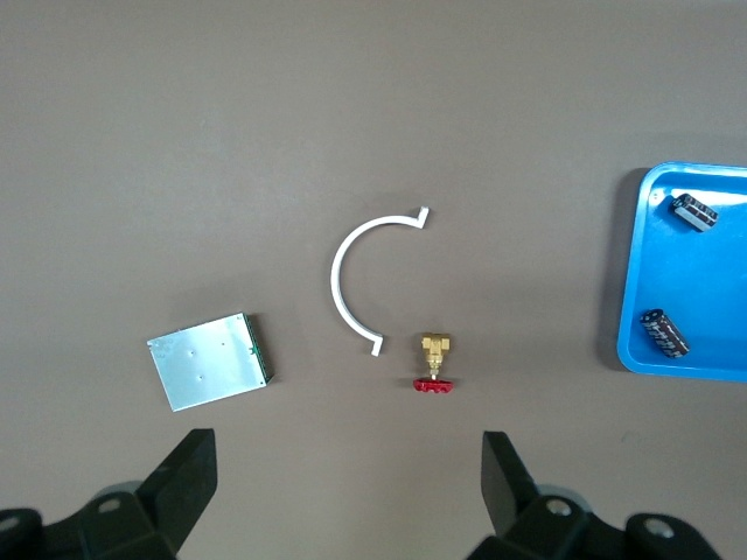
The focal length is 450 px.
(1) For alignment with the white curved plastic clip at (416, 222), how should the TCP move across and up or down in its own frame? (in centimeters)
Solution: 5.7 cm to the right; 10.4 cm up
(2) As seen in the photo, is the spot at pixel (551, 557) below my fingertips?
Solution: yes
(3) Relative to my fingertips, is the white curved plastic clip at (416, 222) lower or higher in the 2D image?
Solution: higher
